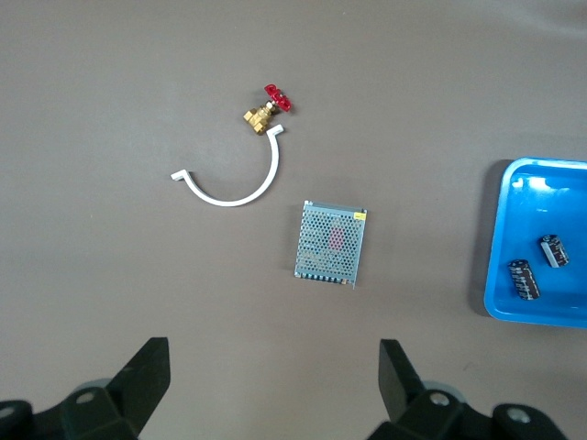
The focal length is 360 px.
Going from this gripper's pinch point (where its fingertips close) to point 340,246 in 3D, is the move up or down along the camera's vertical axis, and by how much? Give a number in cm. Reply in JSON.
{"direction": "up", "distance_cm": 2.7}

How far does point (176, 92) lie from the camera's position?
1.929ft

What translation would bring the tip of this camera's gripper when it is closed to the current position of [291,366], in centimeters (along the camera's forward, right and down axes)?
(46.4, 0.1, 19.0)

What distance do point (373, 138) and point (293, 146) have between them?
131 millimetres

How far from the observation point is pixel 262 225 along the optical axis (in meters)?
0.60

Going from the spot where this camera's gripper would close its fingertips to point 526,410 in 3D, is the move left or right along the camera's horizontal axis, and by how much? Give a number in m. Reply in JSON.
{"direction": "right", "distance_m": 0.073}

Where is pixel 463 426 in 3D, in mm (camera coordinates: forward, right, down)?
(98, 46, 56)

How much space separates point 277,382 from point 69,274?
1.373 ft

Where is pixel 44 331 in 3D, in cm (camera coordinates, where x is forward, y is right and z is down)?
(64.1, -45.9, 19.6)

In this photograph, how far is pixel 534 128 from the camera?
569 millimetres

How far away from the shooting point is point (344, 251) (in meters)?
0.57

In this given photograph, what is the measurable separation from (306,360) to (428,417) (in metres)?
0.56

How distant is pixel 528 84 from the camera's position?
56.2 cm

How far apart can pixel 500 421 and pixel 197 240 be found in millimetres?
565

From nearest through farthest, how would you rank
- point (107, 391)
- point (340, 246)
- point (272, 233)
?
point (107, 391) < point (340, 246) < point (272, 233)

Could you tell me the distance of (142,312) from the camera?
2.067 feet

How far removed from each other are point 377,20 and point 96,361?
2.503 feet

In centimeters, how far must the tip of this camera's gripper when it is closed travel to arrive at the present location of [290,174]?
45.3

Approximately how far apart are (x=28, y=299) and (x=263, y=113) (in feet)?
1.76

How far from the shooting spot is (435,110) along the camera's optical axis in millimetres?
573

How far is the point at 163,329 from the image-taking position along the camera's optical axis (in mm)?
632

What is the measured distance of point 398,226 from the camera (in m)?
0.59

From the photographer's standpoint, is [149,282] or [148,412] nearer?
[148,412]

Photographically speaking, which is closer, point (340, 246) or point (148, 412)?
point (148, 412)

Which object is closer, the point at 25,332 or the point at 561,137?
the point at 561,137

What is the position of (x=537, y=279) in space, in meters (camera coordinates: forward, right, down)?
(0.591, 0.403, 0.093)

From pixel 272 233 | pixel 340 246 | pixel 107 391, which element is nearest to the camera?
pixel 107 391
